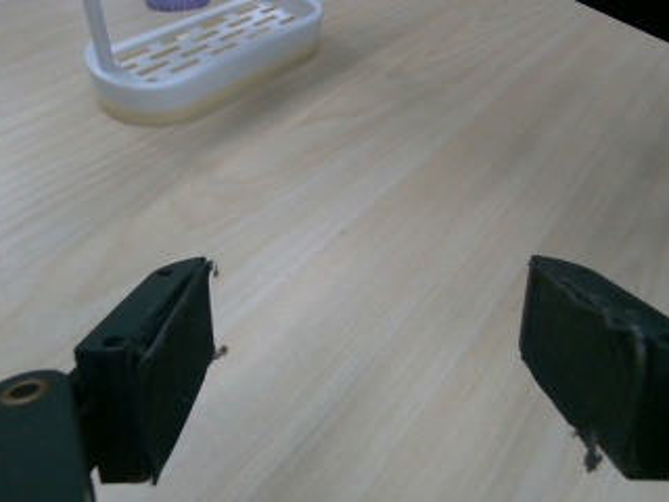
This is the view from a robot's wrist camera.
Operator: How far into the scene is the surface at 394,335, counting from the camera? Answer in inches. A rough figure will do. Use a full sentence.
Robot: From the viewpoint of this photo, the surface at 394,335 is 8 in away.
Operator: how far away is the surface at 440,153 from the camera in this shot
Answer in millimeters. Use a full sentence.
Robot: The camera is separated from the surface at 440,153 by 278 mm.
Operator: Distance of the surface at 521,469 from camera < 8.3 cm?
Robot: No.
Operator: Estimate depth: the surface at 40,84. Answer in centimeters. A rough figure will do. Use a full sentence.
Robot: The distance between the lens and the surface at 40,84 is 26 cm.
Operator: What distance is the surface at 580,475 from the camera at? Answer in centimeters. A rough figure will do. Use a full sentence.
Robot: The surface at 580,475 appears at a camera distance of 17 cm.
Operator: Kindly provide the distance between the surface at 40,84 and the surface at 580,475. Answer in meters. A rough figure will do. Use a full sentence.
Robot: The real-world distance between the surface at 40,84 and the surface at 580,475 is approximately 0.33 m.
